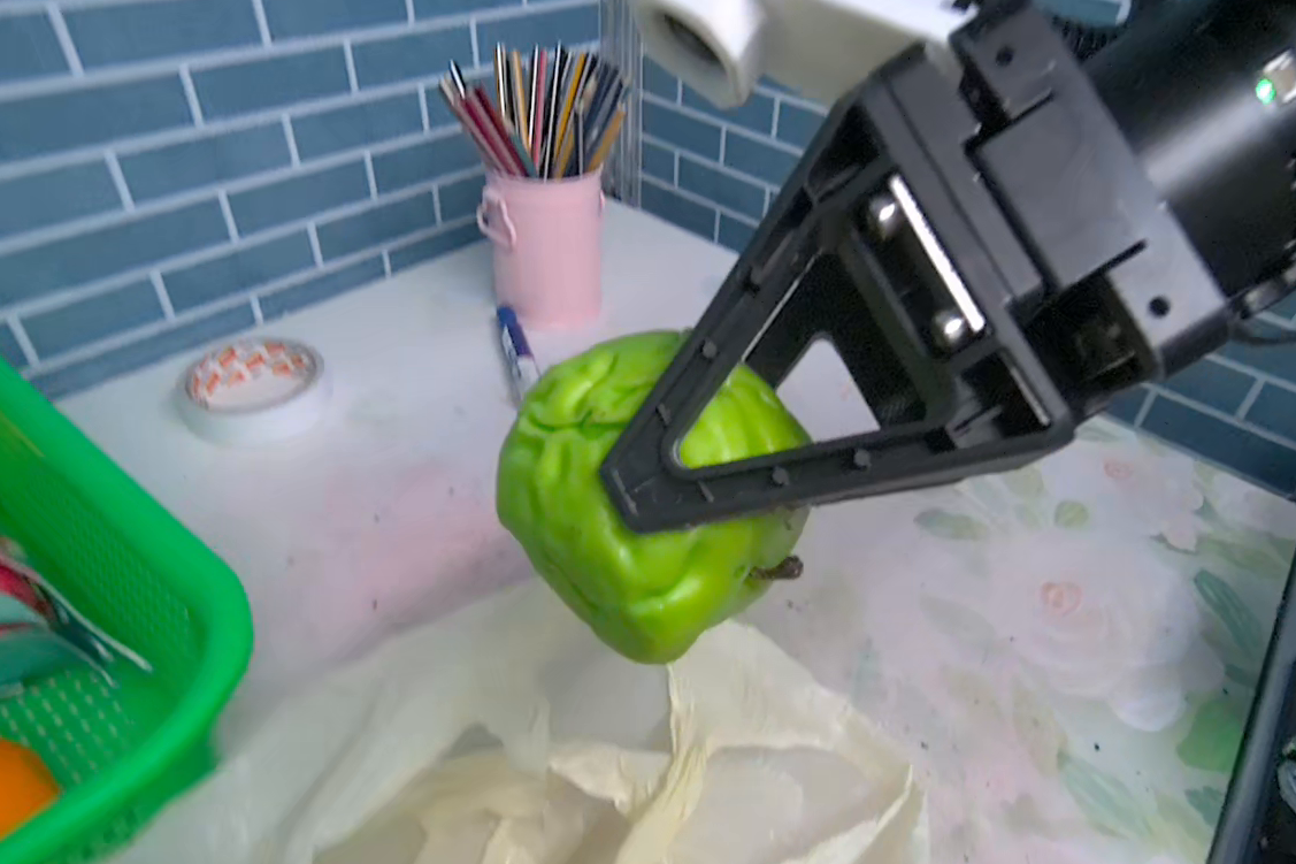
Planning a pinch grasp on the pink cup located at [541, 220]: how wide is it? 8.5 centimeters
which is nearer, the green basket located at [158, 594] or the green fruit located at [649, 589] the green fruit
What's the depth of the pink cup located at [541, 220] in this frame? 59.4 centimeters
